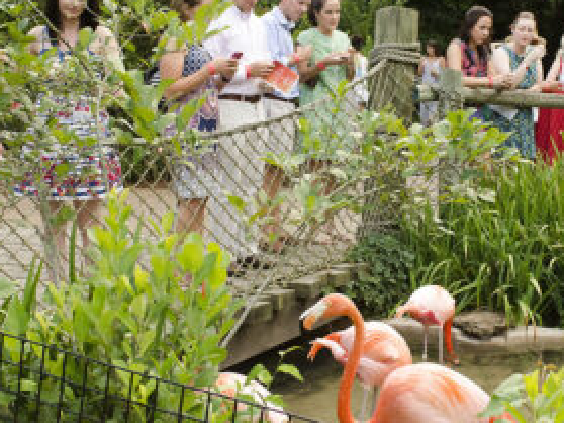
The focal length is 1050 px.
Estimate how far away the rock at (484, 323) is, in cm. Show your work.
Opposite edges: (453, 325), (509, 325)
Physical size ≈ 29.6 cm
Size in the image = 509 - 453 = 56 px
Depth = focal length * physical size / size in the image = 1050 * 29.6 / 56 = 555.0 cm
